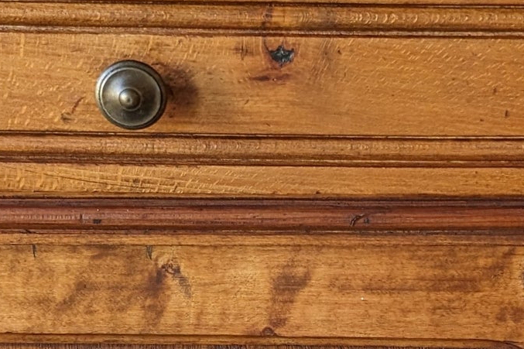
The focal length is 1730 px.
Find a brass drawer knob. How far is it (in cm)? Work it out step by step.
Pixel: (131, 95)
Edges: (98, 78), (163, 111)
Size in pixels = √((163 − 98)² + (111 − 78)²) = 73 px
True size ≈ 3.4 cm
Distance from the camera = focal length × true size / size in pixels = 1730 × 3.4 / 73 = 80.6 cm
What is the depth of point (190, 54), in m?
0.81
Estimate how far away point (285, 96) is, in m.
0.81
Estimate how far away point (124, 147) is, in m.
0.82
